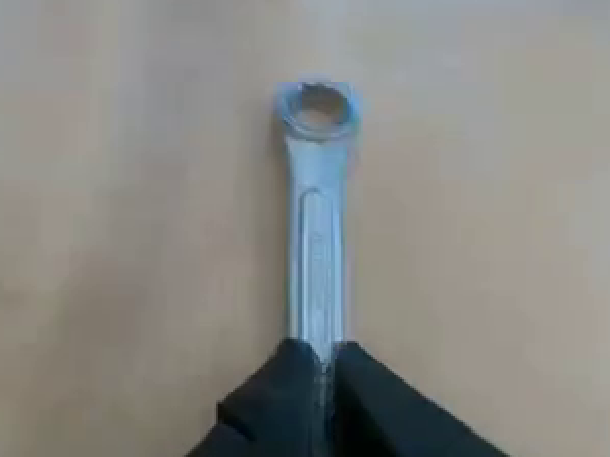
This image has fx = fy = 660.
[request] Does the camera see point x=270, y=25 at a greater distance than point x=333, y=374?
[reply] Yes.
[request] Tell me the distance between the camera and point x=94, y=100.
[reply] 11.1 centimetres.
[request] Report the depth value at the silver wrench at x=317, y=211.
[reply] 10.8 centimetres.
[request] Any idea how far point x=333, y=374 is from the silver wrench at x=317, y=211?
[reply] 2.8 centimetres.
[request] Depth to point x=133, y=433, please.
[reply] 8.8 centimetres.
[request] How far would I have to move to get from point x=133, y=433 to point x=94, y=100 in a straight line?
[reply] 5.6 centimetres.
[request] How far is point x=323, y=364 from point x=453, y=315?
[reply] 2.2 centimetres.
[request] From where this photo was taken, how far away is point x=323, y=364?
[reply] 9.9 centimetres.
